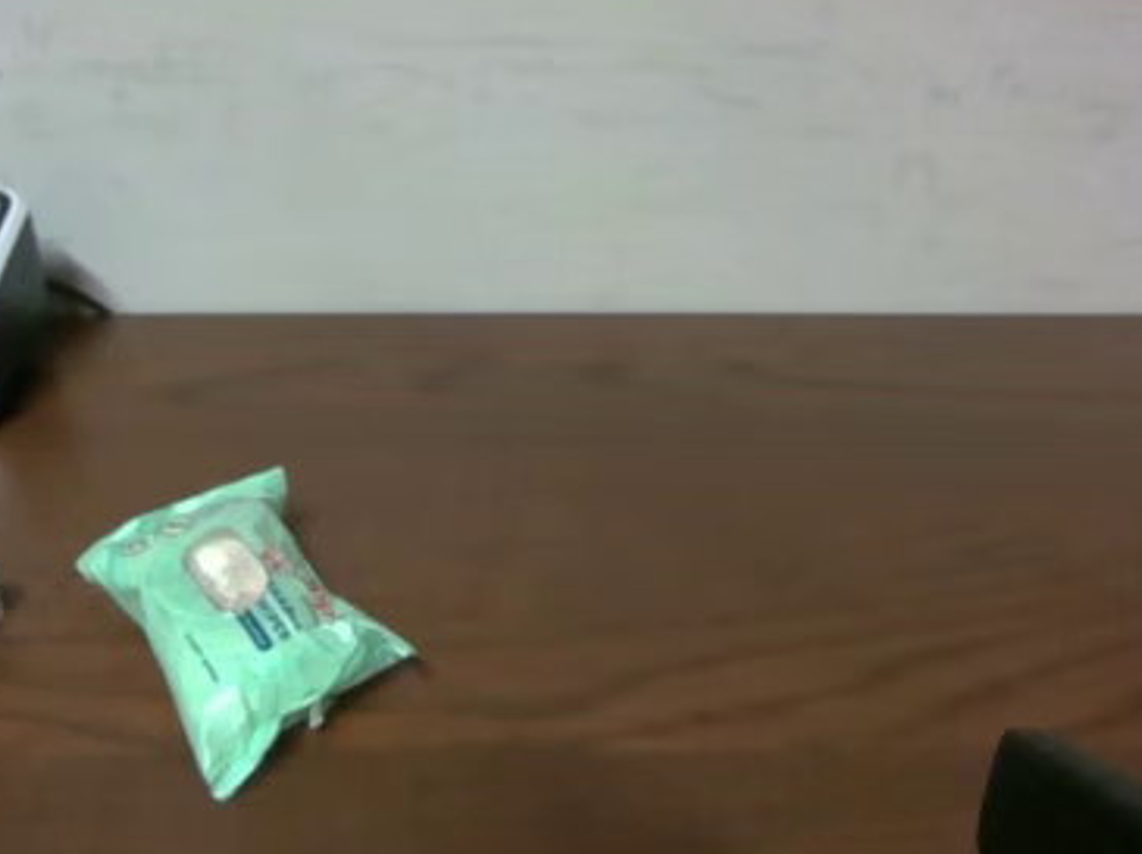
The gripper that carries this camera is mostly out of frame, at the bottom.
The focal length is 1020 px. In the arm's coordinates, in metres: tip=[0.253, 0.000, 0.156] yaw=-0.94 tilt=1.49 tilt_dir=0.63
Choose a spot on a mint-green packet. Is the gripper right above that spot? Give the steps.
Mint-green packet: pixel (245, 655)
Going straight down, the gripper lands: below the picture
Error right in the picture ≈ -0.064 m
Error up in the picture ≈ 0.177 m
Picture right, in the arm's axes = (cos(yaw), sin(yaw)) = (cos(-0.94), sin(-0.94)) = (0.590, -0.808)
Picture up, in the arm's axes = (-sin(yaw), cos(yaw)) = (0.808, 0.590)
Move = error right * picture right + error up * picture up = -0.064 * (0.590, -0.808) + 0.177 * (0.808, 0.590) = (0.105, 0.156) m
New position = tip + move = (0.253, 0.000) + (0.105, 0.156) = (0.358, 0.156) m
Length of the move = sqrt(0.105^2 + 0.156^2) = 0.188 m
Lined up (within 0.02 m)? 0.188 >= 0.02, so no
